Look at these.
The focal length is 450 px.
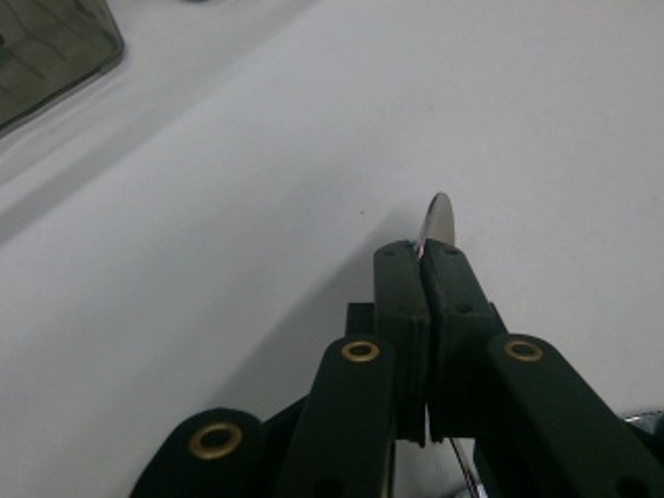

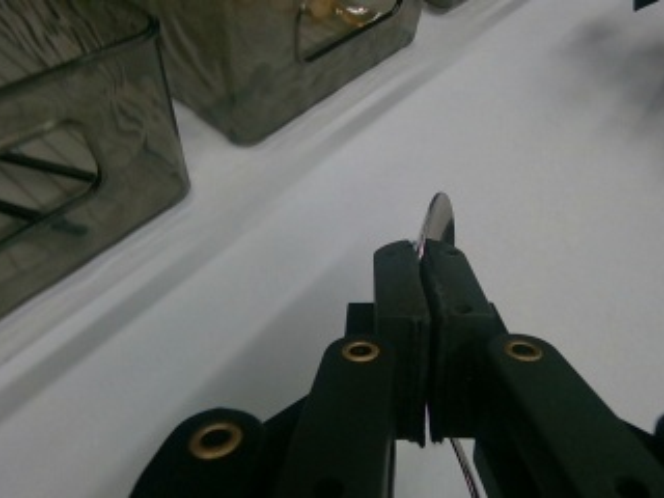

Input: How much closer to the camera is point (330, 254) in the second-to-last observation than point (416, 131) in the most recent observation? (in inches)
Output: 4.2 in
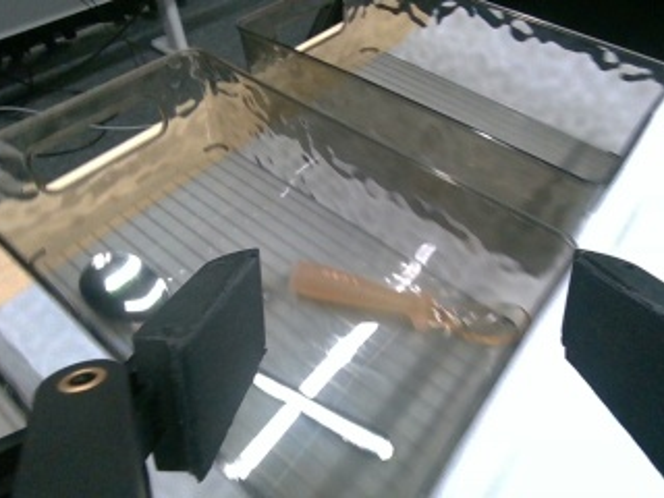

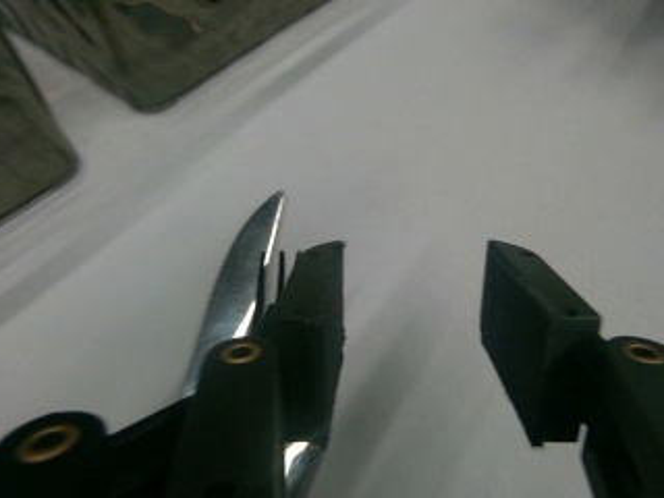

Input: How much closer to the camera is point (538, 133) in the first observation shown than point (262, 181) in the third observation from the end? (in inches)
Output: 2.1 in
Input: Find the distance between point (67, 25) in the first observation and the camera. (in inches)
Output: ~5.5 in
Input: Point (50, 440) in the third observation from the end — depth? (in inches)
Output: ~5.7 in
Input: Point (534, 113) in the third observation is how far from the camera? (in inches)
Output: ~13.8 in
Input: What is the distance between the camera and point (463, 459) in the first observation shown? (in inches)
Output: ~3.9 in
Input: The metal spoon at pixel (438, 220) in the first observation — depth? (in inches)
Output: ~5.1 in
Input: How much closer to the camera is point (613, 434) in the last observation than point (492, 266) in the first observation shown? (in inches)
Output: 2.9 in
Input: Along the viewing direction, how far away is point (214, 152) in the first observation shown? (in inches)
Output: ~5.8 in
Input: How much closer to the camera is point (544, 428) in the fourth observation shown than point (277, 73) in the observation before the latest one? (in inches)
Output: 9.3 in
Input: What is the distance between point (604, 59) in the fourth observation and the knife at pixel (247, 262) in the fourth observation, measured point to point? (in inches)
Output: ~8.9 in
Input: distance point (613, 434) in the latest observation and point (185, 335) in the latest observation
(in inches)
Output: ~4.6 in
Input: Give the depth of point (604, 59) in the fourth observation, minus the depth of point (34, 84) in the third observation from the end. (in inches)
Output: 4.3 in
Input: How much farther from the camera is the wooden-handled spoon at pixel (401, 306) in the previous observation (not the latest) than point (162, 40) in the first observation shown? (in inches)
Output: 3.2 in
